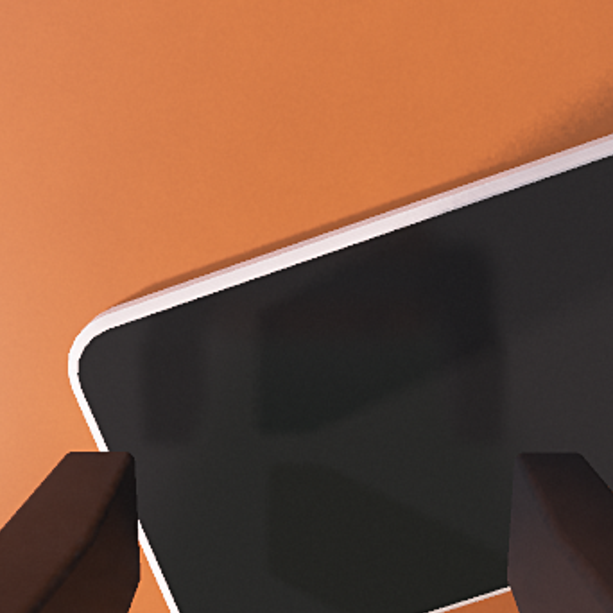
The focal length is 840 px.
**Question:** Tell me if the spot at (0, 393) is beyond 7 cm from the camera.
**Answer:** yes

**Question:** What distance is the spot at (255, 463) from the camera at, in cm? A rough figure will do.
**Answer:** approx. 14 cm

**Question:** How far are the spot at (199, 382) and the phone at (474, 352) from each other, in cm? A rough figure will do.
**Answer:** approx. 4 cm

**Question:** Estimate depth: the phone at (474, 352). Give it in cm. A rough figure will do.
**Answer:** approx. 14 cm

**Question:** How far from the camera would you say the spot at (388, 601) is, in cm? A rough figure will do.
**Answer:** approx. 15 cm

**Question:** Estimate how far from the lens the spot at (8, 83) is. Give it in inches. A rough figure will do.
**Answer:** approx. 5 in

